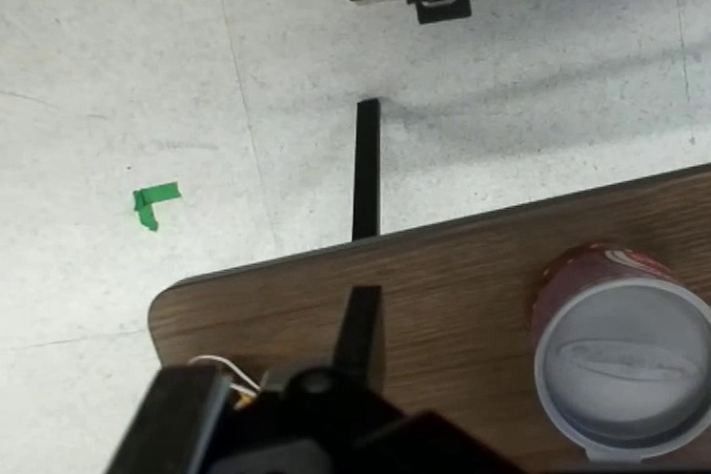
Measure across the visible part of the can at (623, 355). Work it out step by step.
True size ≈ 6.5 cm
Opposite edges: (558, 429), (684, 287)
Apparent size = √((684 − 558)² + (429 − 287)²) = 190 px
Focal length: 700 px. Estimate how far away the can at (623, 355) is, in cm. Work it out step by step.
Depth = focal length × true size / apparent size = 700 × 6.5 / 190 = 23.9 cm
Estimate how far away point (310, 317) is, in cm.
31.6
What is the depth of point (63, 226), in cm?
115.2
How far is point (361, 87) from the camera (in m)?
1.073
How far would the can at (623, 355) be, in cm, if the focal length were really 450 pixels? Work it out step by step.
Depth = focal length × true size / apparent size = 450 × 6.5 / 190 = 15.4 cm
